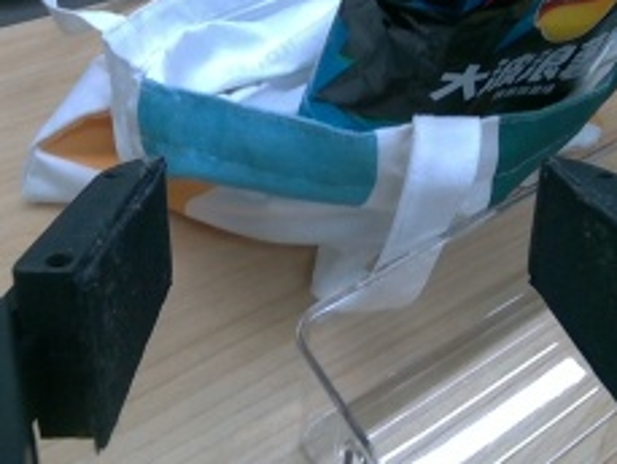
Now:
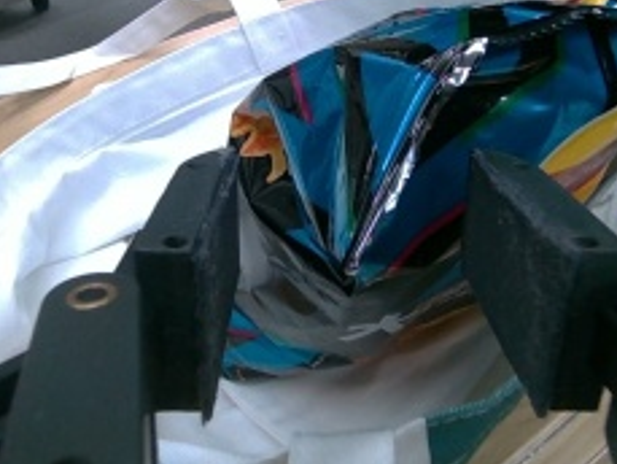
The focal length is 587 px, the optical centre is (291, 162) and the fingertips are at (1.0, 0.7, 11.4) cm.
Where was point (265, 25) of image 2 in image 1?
out of view
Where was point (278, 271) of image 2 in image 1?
[391, 39]
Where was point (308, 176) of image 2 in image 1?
out of view
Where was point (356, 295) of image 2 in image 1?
[458, 26]
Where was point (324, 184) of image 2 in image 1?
out of view
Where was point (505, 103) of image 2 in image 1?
out of view
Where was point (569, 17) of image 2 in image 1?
out of view
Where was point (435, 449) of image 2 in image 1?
[502, 151]
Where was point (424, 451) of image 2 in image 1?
[495, 147]
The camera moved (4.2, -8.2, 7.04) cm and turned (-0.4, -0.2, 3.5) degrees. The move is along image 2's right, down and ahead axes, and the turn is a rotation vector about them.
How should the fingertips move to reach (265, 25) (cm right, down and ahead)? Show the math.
Same point in image 1: out of view, so can't triangulate
Depth by eye ≈ 31.5 cm
Right of the camera = (x − centre x) × depth ÷ focal length = (265 − 291) × 31.5 ÷ 587 = -1.4 cm
Down from the camera = (y − centre y) × depth ÷ focal length = (25 − 162) × 31.5 ÷ 587 = -7.4 cm
Offset = (right, down, depth) − fingertips = (-1.4, -7.4, 31.5) − (1.0, 0.7, 11.4) = (-2.4, -8.1, 20.1) cm
Is that point where the fingertips would close? no
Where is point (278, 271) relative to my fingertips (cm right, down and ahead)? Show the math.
Same point in image 1: (391, 39)
Lens distortion: small
Without the rotation = (391, 39) rotated by (0.4, 0.2, -3.5) degrees = (385, 29)
Parallax in y = 29 − 271 = -242 px
Pixels from centre = 29 − 162 = -133 px
Depth = (focal length × move down − pixels from centre × move ahead) ÷ parallax = (587 × (-8.2) − (-133) × 7.04) ÷ (-242) = (-4813.4 − (-936.32)) ÷ (-242) = -3877.08 ÷ (-242) = 16.0 cm
Right of the camera = (x − centre x) × depth ÷ focal length = (278 − 291) × 16.0 ÷ 587 = -0.4 cm
Down from the camera = (y − centre y) × depth ÷ focal length = (271 − 162) × 16.0 ÷ 587 = 3.0 cm
Offset = (right, down, depth) − fingertips = (-0.4, 3.0, 16.0) − (1.0, 0.7, 11.4) = (-1.4, 2.3, 4.6) cm
Is that point where the fingertips would close? no
